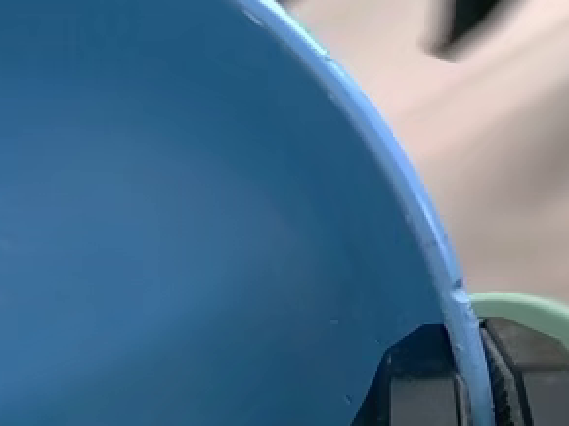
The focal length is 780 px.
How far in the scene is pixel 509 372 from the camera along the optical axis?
7.4 centimetres

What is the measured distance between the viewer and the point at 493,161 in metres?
0.390

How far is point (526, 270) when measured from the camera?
1.098ft

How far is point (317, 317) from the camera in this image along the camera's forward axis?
4.51 inches

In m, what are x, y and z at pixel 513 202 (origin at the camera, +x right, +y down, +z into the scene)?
(0.111, -0.005, 0.365)

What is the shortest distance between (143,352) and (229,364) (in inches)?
0.68

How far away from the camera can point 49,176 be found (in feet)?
0.425

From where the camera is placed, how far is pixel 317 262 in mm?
112

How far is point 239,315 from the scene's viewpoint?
0.405 ft

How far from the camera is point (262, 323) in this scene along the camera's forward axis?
121 millimetres

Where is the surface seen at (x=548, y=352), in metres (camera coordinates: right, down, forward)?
(0.027, 0.014, 0.075)

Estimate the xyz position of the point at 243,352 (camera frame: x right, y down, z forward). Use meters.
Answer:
(-0.006, 0.023, 0.125)

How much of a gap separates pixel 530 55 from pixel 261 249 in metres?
0.348

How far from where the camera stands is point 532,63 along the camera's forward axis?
41.9 centimetres
